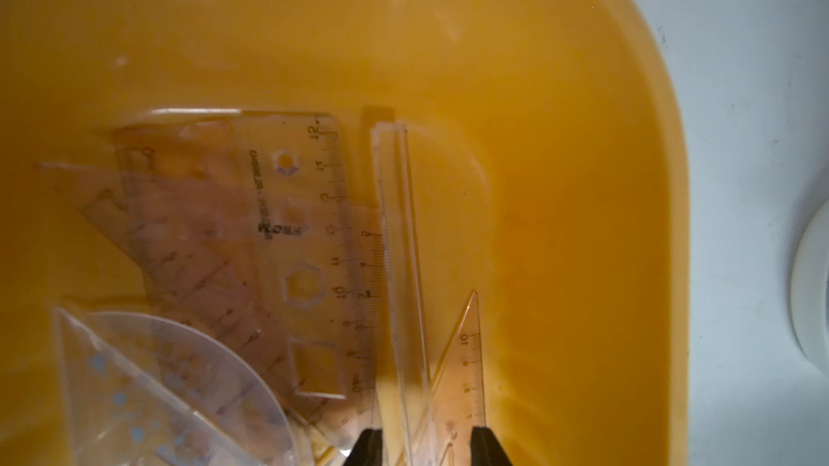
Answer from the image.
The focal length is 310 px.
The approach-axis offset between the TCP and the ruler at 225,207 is 3.1 cm.
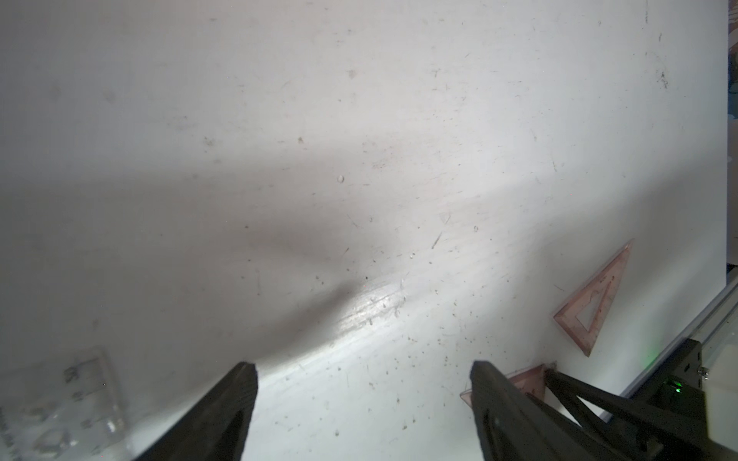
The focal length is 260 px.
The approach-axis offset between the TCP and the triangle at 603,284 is 12.2 cm.
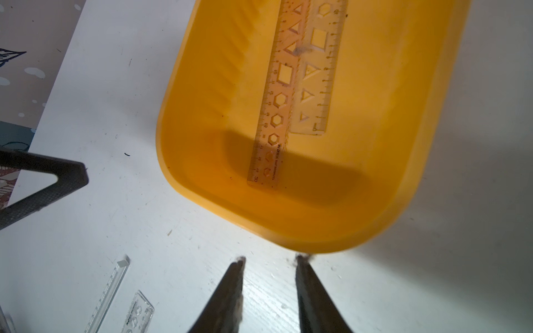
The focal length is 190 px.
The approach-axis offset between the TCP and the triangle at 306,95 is 11.0 cm.
